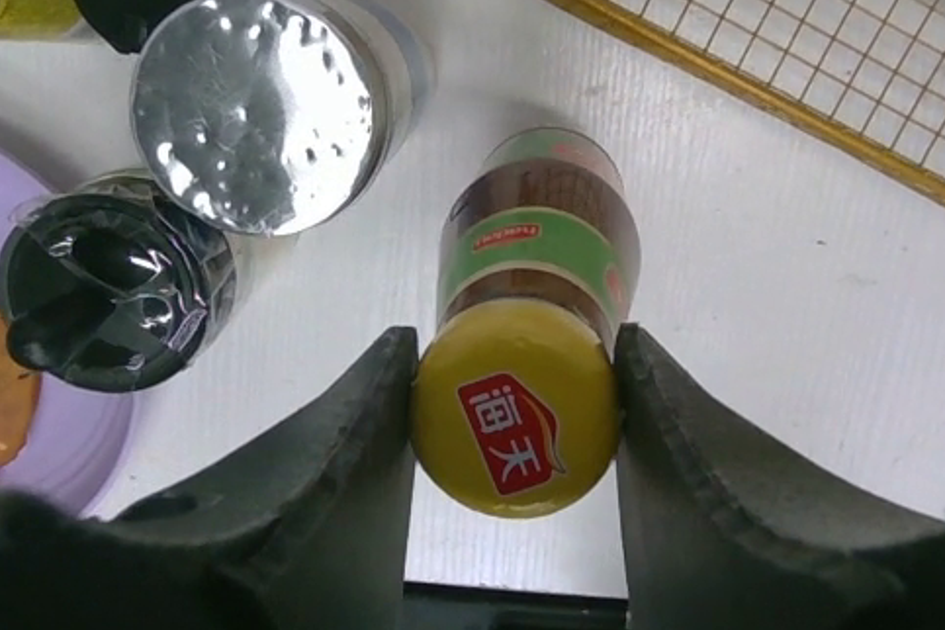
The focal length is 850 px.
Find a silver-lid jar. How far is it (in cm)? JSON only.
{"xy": [284, 73], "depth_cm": 18.8}
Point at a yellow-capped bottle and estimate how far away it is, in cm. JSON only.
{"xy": [539, 261], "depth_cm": 14.5}
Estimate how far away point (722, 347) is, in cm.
36.7
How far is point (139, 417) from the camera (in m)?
0.371
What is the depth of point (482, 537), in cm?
38.9
